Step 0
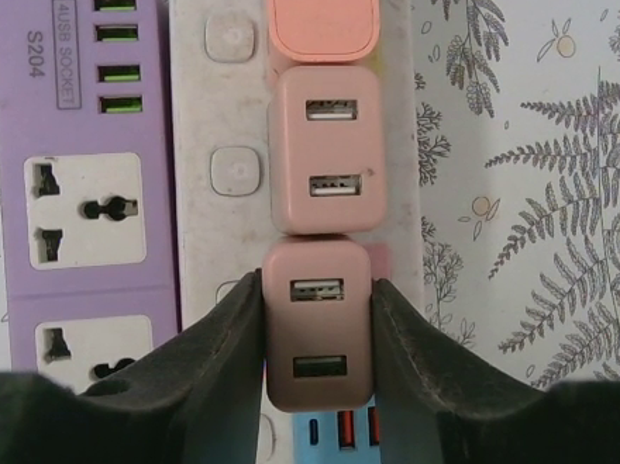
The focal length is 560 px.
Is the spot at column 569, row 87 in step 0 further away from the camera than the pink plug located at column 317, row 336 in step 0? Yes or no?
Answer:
yes
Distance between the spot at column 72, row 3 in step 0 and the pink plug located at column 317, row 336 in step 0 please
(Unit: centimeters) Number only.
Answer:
12.5
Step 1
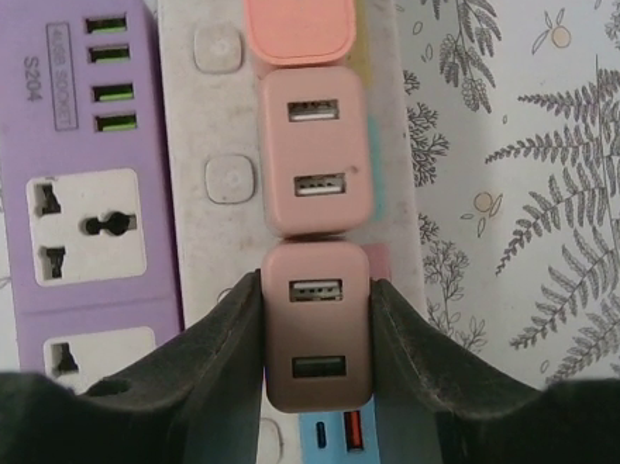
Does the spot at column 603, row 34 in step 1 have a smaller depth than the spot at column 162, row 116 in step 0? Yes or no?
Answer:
no
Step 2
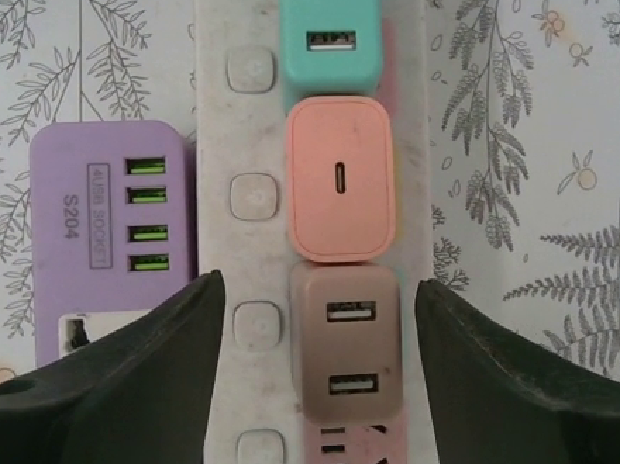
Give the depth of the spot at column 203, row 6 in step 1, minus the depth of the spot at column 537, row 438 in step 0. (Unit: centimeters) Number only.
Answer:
13.7
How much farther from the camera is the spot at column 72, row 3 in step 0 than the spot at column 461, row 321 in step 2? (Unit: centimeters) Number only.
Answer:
5.8
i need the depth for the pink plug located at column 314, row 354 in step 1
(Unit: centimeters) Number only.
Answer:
12.7
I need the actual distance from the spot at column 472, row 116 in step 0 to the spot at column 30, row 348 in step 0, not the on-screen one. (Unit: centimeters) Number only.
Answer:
17.3
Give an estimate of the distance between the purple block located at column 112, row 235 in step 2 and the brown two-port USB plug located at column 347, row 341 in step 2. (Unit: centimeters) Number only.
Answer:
8.7
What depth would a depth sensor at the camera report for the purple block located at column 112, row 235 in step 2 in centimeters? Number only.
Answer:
17.8
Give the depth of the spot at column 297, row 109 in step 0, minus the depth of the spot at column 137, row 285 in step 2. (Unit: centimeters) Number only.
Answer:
-4.8
